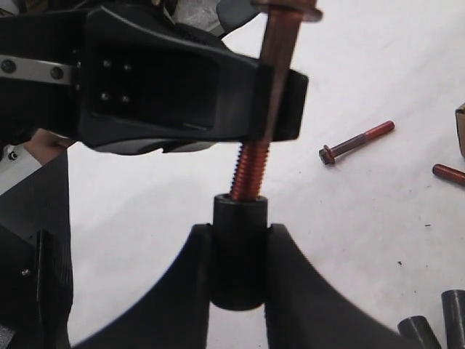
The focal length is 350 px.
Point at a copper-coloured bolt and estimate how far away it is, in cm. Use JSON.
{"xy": [328, 154], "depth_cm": 34.5}
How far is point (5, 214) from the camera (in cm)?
59.8
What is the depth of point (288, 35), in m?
0.104
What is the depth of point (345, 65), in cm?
45.5
